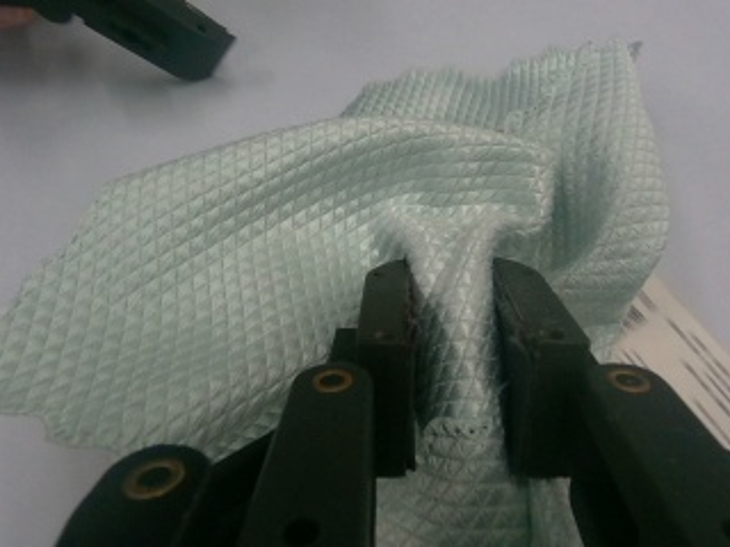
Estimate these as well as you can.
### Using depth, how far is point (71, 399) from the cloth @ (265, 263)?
Estimated: 1.7 inches.

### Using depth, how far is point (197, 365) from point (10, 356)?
Estimated: 1.3 inches.

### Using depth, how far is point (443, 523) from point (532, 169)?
Estimated: 2.9 inches.

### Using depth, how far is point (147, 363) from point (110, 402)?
Estimated: 0.4 inches.

